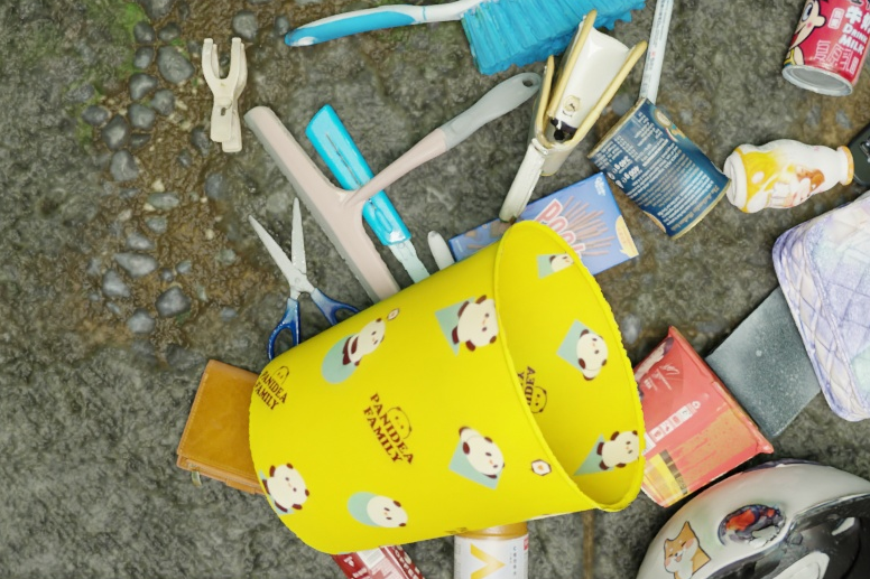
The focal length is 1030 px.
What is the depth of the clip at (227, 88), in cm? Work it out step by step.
Edges: (232, 38), (234, 153)
Real span ≈ 10.5 cm
Span in the image = √((234 − 232)² + (153 − 38)²) = 115 px
Distance = focal length × real span / span in the image = 1030 × 10.5 / 115 = 94.0 cm
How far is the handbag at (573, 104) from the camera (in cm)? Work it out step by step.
Edges: (620, 41), (499, 219)
Real span ≈ 18.4 cm
Span in the image = √((620 − 499)² + (219 − 41)²) = 215 px
Distance = focal length × real span / span in the image = 1030 × 18.4 / 215 = 88.1 cm
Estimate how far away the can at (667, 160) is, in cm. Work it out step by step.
Edges: (614, 125), (706, 214)
Real span ≈ 11.5 cm
Span in the image = √((706 − 614)² + (214 − 125)²) = 128 px
Distance = focal length × real span / span in the image = 1030 × 11.5 / 128 = 92.5 cm
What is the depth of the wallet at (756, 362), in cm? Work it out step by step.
Edges: (741, 321), (807, 405)
Real span ≈ 9.8 cm
Span in the image = √((807 − 741)² + (405 − 321)²) = 107 px
Distance = focal length × real span / span in the image = 1030 × 9.8 / 107 = 94.3 cm
